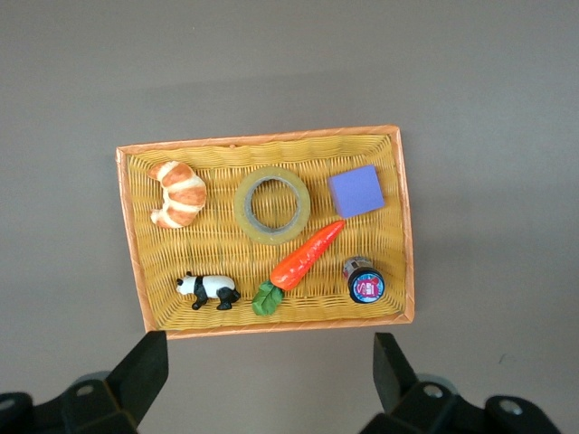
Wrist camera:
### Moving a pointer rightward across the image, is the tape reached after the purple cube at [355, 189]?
no

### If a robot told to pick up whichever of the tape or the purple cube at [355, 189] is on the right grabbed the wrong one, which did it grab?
the tape

